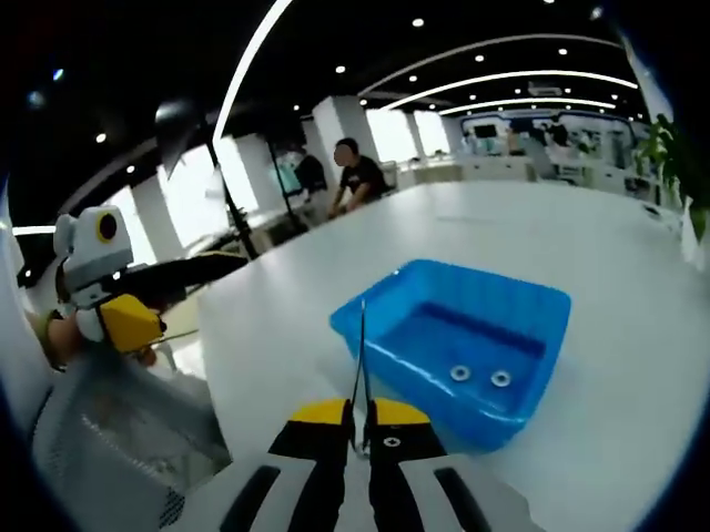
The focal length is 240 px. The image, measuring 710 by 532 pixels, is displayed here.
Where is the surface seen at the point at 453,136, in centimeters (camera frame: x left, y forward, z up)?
(-251.4, 493.7, 388.5)

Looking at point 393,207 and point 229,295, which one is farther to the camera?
point 393,207

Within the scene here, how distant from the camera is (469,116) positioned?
14.194 feet

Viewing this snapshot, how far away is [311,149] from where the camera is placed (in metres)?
3.824

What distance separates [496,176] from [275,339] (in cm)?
261.5

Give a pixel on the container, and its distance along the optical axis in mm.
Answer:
(460, 334), 201 mm

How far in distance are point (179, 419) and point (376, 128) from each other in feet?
17.377

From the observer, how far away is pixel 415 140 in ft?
15.664

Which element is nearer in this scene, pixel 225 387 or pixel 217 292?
pixel 225 387

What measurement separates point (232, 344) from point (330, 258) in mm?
271

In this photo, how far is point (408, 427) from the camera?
73 millimetres

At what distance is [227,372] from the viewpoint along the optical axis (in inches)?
9.75

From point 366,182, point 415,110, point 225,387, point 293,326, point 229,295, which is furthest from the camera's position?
point 415,110

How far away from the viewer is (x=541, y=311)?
0.143 meters

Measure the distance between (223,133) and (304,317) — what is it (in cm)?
443.1

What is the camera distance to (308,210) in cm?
216.7

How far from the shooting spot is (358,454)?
13.4 centimetres

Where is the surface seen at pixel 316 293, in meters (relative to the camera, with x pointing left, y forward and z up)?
(0.066, 0.371, -0.015)
